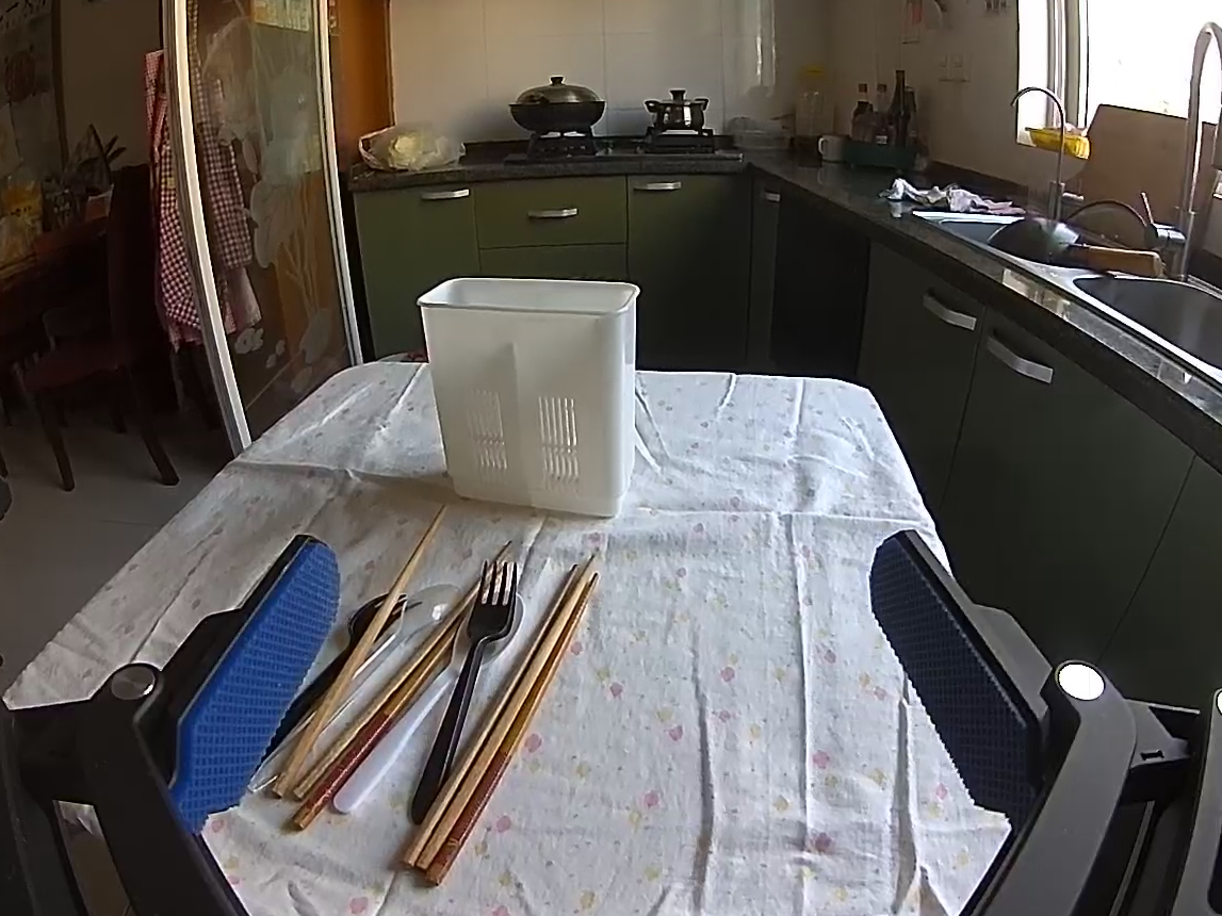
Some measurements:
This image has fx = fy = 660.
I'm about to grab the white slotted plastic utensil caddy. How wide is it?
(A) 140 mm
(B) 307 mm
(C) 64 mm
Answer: A
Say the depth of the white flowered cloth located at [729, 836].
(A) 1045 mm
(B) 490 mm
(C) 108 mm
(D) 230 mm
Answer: D
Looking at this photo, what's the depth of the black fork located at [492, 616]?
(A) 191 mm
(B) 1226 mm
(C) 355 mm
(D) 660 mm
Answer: C
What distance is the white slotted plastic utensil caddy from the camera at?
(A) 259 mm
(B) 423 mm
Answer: B
